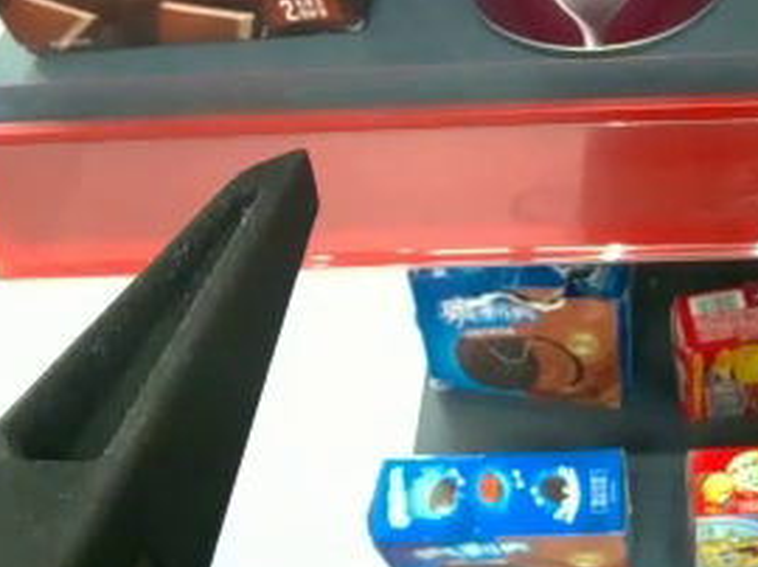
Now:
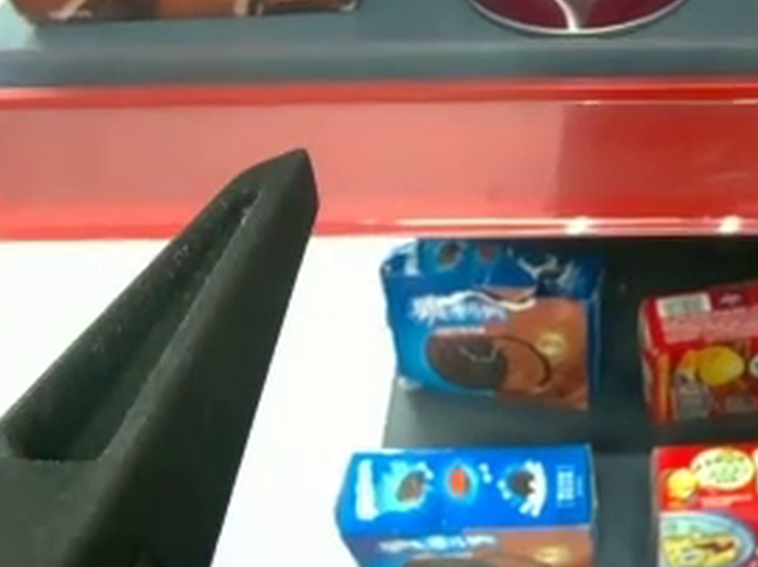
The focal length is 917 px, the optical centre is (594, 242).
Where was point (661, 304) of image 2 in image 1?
[693, 302]
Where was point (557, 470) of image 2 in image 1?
[590, 475]
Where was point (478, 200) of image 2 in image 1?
[496, 227]
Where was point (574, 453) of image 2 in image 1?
[607, 458]
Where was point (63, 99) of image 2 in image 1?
[64, 134]
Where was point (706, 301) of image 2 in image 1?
[740, 298]
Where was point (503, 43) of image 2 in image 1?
[520, 63]
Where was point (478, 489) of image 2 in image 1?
[511, 496]
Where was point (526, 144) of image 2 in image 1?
[549, 169]
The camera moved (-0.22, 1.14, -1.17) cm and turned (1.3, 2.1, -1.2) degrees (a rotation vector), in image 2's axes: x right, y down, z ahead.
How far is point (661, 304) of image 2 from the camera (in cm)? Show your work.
In image 1: (693, 302)
Lens distortion: small
Without the rotation = (693, 302) rotated by (-1.3, -2.1, 1.2) degrees = (658, 324)
Parallax in y = 324 - 304 = 20 px
Pixels from centre = 324 - 242 = 82 px
Depth = (focal length × move down - pixels from centre × move ahead) / parallax = (917 × 1.14 - 82 × (-1.17)) / 20 = (1045.38 - (-95.94)) / 20 = 1141.32 / 20 = 57.1 cm
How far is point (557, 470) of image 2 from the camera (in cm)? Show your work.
In image 1: (590, 475)
Lens distortion: small
Without the rotation = (590, 475) rotated by (-1.3, -2.1, 1.2) degrees = (551, 497)
Parallax in y = 497 - 470 = 27 px
Pixels from centre = 497 - 242 = 255 px
Depth = (focal length × move down - pixels from centre × move ahead) / parallax = (917 × 1.14 - 255 × (-1.17)) / 27 = (1045.38 - (-298.35)) / 27 = 1343.73 / 27 = 49.8 cm
